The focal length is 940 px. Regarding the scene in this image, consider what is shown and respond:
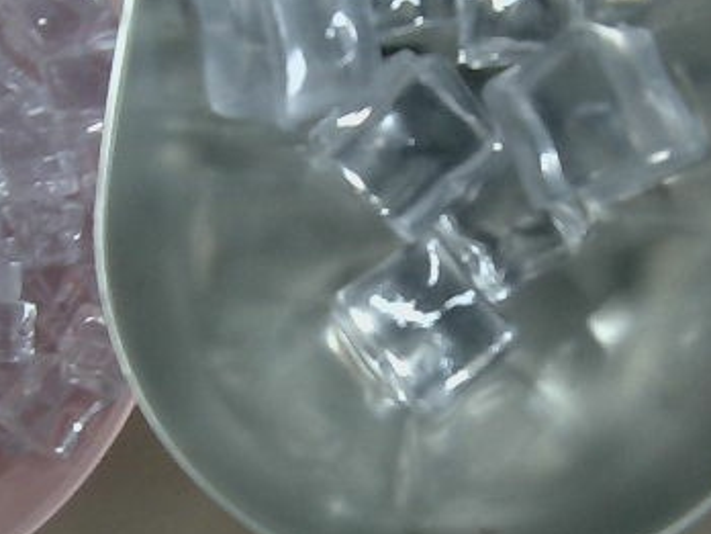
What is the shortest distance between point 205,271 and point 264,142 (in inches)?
0.90

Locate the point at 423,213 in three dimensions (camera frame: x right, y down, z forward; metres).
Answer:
(0.011, -0.008, 0.149)

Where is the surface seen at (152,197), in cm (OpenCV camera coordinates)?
(-3.2, -1.1, 15.1)

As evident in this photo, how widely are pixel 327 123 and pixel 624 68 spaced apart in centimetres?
4.7

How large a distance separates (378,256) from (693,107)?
0.180 feet

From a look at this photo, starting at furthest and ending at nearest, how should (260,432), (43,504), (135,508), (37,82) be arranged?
(135,508) > (37,82) > (43,504) > (260,432)

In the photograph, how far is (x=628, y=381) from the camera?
0.146m

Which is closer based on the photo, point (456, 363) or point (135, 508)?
point (456, 363)

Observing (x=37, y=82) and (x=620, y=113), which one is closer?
(x=620, y=113)

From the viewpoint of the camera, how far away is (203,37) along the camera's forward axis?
0.154 meters

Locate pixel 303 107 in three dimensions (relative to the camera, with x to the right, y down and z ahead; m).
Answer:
(-0.008, -0.025, 0.153)

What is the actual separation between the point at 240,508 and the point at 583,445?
5.3cm

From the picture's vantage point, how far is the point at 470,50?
0.498 ft

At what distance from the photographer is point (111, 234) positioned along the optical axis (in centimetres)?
14.8

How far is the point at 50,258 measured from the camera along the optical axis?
275mm

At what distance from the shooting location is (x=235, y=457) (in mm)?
140

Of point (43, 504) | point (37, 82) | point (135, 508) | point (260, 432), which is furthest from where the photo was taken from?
point (135, 508)

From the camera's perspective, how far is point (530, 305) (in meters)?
0.149

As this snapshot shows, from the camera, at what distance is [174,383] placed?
142mm

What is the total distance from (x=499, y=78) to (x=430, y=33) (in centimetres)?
1.3

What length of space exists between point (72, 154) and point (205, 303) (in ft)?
0.449

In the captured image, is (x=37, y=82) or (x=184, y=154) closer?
(x=184, y=154)

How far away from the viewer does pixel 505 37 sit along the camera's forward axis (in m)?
0.152
